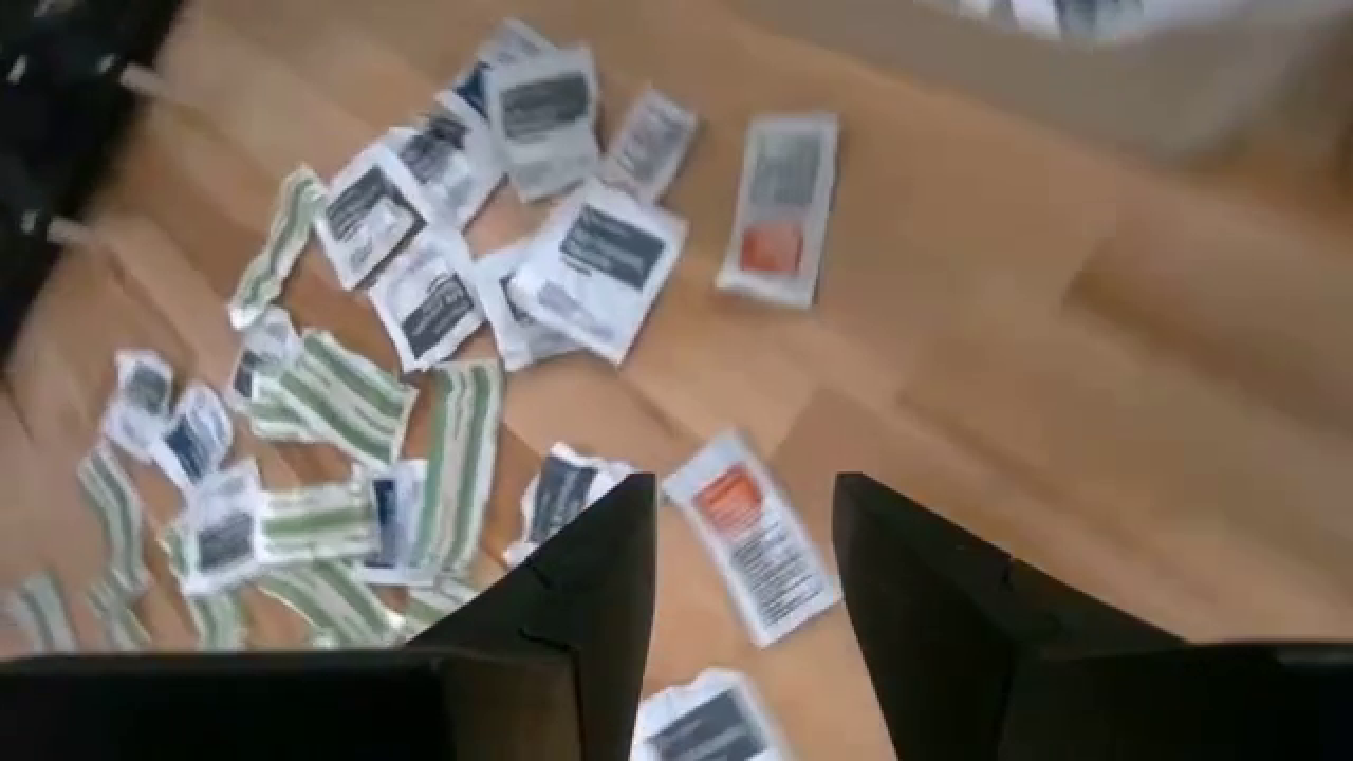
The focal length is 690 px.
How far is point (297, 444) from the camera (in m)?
0.314
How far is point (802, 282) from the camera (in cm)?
22.2
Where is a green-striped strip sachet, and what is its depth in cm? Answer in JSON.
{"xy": [349, 620], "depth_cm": 28.4}
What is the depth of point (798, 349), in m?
0.220
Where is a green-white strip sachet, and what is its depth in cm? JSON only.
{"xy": [303, 189], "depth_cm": 33.6}
